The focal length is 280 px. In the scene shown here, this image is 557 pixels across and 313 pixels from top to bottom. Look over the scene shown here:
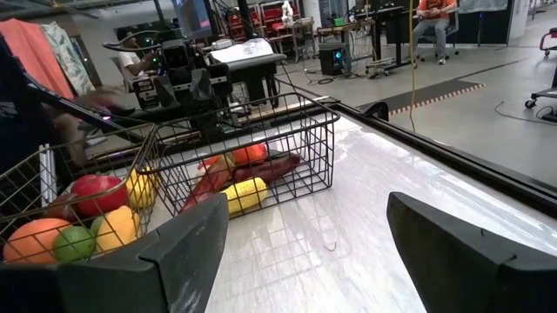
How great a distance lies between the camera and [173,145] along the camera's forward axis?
799 mm

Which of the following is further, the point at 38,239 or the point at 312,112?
the point at 312,112

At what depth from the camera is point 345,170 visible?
53.7cm

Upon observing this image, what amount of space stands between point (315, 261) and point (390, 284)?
90mm

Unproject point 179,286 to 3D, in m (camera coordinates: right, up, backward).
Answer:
(-0.025, -0.031, -0.069)

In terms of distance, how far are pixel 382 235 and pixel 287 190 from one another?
187 millimetres

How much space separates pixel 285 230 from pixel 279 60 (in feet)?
3.228

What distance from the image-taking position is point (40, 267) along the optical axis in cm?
3.6

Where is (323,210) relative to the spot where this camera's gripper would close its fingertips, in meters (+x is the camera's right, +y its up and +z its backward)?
(0.053, -0.062, -0.331)

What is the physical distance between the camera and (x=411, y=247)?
0.090 meters

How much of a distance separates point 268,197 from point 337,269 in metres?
0.194

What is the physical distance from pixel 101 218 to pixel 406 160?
517mm

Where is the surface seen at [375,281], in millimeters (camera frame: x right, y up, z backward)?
(103, -136, -313)

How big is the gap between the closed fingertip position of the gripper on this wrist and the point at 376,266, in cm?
26.5

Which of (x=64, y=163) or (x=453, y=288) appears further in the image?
(x=64, y=163)

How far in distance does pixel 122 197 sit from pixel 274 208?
0.242 m

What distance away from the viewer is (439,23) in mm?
4373

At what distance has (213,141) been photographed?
76.4 centimetres

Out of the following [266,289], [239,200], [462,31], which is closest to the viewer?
[266,289]

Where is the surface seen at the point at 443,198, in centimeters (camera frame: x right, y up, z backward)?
(23.8, -5.9, -41.6)

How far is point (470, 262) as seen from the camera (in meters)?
0.065

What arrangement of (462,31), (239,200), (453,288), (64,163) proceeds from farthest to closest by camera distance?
(462,31), (64,163), (239,200), (453,288)

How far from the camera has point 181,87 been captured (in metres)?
0.555

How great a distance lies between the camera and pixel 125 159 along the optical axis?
0.794m

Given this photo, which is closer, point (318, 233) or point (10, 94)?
point (318, 233)

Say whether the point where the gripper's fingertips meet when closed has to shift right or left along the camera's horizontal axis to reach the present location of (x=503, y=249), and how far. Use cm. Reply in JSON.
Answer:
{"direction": "right", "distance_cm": 4.0}

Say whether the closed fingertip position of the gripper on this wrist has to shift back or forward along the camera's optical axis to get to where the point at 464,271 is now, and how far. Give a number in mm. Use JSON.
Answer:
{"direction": "back", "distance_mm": 41}
